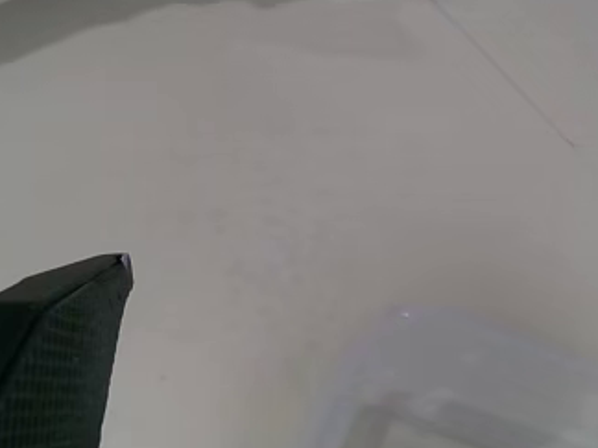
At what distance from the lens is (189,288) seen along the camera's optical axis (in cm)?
31.5

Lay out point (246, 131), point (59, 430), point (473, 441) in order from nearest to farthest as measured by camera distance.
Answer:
point (59, 430) < point (473, 441) < point (246, 131)

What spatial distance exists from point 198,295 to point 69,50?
0.220 m

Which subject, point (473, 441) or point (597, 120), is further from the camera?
point (597, 120)

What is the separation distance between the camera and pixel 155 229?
342 mm

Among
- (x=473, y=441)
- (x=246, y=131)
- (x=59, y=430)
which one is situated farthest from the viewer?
(x=246, y=131)

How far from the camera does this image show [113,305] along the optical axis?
3.90 inches

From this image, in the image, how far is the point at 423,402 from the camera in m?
0.272

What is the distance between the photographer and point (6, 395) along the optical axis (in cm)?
6.6

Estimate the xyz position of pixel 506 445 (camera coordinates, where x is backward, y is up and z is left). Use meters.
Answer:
(-0.260, -0.079, -0.075)

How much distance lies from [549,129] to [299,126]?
5.59 inches

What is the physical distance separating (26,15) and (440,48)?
10.71 inches

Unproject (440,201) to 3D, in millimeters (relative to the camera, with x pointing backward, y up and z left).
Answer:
(-359, 11, -70)

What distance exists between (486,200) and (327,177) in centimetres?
8.0

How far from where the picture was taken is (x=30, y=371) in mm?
71

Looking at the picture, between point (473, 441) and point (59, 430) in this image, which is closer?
point (59, 430)

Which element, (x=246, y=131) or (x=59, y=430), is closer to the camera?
(x=59, y=430)

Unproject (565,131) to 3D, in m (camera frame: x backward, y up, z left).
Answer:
(-0.409, 0.053, -0.153)

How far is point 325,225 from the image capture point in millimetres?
345

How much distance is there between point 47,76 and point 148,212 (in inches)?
5.39

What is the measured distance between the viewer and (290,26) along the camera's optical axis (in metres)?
0.486

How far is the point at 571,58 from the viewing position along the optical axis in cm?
47.1

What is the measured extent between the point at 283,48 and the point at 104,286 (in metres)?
0.389
